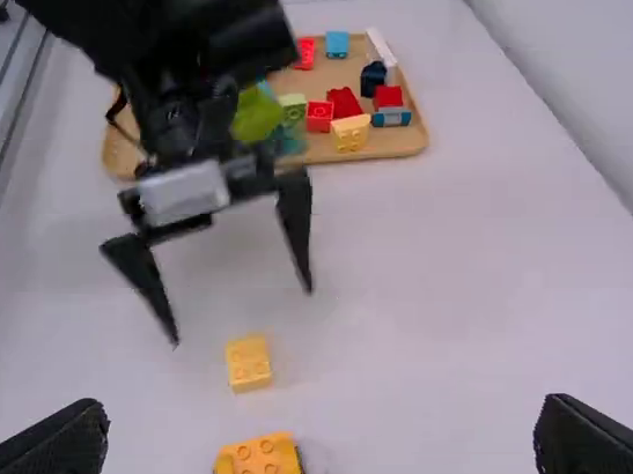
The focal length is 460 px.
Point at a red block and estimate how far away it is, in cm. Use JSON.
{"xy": [318, 111], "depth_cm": 54.3}
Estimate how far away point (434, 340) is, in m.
0.392
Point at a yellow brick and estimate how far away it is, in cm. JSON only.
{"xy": [247, 355], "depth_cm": 35.9}
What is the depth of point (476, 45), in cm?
68.9
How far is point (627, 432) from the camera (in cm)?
7.3
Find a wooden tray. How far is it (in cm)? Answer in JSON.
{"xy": [332, 74], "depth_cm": 62.7}
